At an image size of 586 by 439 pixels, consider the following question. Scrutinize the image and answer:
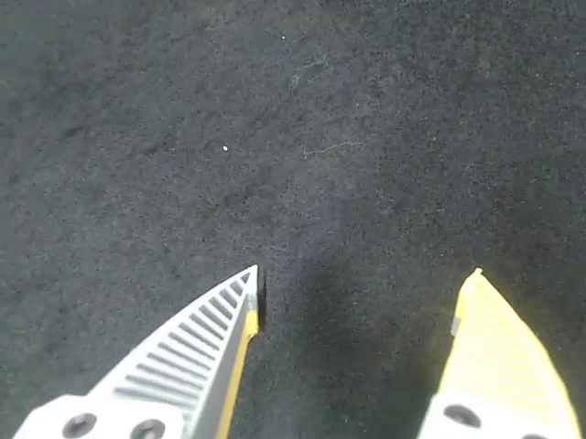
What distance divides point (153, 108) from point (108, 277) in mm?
68

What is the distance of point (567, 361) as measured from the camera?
0.167 meters

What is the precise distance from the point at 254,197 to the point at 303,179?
0.021m

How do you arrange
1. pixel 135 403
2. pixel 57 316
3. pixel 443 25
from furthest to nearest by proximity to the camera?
1. pixel 443 25
2. pixel 57 316
3. pixel 135 403

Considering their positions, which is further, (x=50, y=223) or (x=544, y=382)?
(x=50, y=223)

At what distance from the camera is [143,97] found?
0.167 meters

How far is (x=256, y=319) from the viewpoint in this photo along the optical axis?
0.115 metres

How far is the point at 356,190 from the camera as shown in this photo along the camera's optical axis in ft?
0.551

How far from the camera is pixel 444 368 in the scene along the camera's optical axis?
0.544 ft

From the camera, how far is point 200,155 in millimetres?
166

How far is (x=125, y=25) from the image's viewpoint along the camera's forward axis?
17.0 cm

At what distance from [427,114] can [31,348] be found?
17.9 centimetres

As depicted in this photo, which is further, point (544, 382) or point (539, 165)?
point (539, 165)

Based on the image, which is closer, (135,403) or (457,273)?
(135,403)

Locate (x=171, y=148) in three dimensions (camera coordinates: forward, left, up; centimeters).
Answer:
(16.5, 4.4, 2.6)

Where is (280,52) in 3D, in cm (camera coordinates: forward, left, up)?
(17.2, 0.1, 6.7)

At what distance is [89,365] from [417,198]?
0.464 ft

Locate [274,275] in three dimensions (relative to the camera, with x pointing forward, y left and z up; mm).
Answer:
(163, 3, -24)

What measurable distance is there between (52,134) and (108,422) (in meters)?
0.129

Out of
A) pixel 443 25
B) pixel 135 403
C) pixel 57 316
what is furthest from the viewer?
pixel 443 25

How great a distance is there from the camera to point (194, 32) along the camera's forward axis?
17.1 cm

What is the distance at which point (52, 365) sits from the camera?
0.507ft
